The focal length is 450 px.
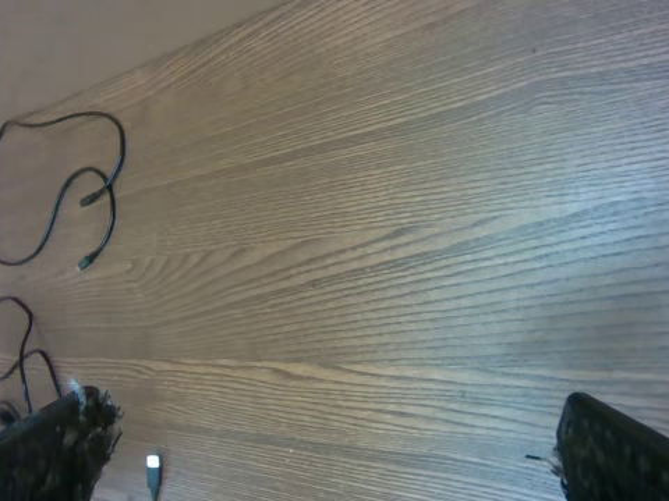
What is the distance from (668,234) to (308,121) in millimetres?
319

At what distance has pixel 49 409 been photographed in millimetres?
80

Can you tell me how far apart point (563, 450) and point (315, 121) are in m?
0.402

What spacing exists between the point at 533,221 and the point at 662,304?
10.1 centimetres

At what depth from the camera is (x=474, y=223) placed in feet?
1.204

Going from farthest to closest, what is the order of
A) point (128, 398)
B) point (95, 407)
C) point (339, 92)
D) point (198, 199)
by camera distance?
point (128, 398) → point (198, 199) → point (339, 92) → point (95, 407)

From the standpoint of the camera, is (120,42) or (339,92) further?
(120,42)

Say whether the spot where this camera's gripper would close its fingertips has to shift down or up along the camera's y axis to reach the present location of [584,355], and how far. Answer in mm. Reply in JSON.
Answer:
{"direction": "down", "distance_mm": 42}

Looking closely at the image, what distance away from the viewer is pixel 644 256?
308mm

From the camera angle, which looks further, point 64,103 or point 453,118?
point 64,103

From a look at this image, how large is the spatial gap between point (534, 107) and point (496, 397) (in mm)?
229

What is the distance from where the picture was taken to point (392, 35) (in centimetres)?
41.5

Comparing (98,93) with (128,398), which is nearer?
(128,398)

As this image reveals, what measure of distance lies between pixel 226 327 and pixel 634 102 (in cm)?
42.0

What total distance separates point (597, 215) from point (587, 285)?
5.2cm

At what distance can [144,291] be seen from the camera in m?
0.560

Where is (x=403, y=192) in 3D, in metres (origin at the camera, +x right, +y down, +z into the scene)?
(0.061, -0.051, 0.400)

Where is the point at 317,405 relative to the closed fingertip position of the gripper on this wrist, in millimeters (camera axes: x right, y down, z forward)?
(-18, 113, 334)

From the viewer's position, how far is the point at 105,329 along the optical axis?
0.592m

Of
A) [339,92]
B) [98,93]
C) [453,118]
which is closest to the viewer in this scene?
[453,118]

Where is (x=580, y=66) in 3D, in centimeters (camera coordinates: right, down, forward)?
(18.6, -14.0, 33.6)

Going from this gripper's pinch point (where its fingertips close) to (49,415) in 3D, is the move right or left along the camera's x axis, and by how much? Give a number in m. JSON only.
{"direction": "left", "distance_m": 0.050}

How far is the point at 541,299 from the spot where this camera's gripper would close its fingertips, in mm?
289

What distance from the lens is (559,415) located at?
0.328 m

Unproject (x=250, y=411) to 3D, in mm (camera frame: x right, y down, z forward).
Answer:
(-87, 166, 467)

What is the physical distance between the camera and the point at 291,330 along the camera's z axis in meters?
0.448

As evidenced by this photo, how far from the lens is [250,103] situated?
0.495 metres
